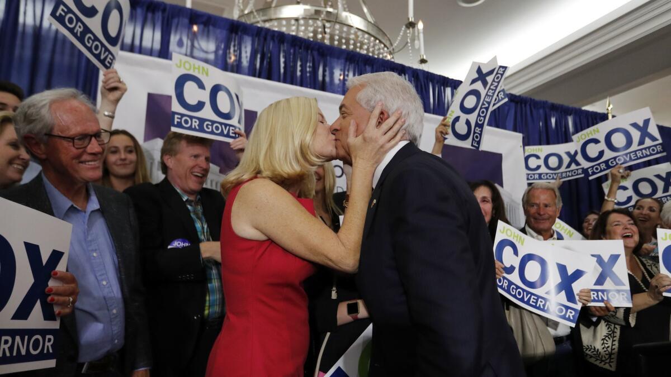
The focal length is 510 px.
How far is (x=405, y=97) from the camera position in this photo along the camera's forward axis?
54.9 inches

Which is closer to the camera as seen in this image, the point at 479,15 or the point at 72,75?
the point at 72,75

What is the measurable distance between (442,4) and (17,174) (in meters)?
4.23

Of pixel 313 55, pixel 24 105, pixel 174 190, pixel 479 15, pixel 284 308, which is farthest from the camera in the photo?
pixel 479 15

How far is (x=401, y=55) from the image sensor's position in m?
6.28

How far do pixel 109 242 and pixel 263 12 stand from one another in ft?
5.62

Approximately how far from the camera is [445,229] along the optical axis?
103 cm

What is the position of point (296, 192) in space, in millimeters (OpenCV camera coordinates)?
(-122, 14, 1604)

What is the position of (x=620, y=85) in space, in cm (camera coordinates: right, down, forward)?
(323, -116, 576)

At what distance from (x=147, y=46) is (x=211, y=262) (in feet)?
6.67

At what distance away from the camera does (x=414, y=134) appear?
1.38 meters

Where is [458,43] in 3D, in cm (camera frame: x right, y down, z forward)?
(142, -167, 585)

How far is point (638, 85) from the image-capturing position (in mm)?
5812

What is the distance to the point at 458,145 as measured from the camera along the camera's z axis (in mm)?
4219

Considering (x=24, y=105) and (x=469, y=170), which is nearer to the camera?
(x=24, y=105)

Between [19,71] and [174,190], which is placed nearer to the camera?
[174,190]

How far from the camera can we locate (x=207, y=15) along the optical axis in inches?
147

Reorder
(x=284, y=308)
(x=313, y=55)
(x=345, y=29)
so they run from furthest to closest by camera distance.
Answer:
(x=313, y=55) > (x=345, y=29) > (x=284, y=308)

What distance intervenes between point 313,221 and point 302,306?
27cm

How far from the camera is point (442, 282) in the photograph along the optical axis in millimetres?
997

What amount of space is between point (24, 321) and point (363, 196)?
0.88 meters

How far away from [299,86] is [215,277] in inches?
81.9

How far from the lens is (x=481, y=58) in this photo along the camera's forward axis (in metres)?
6.15
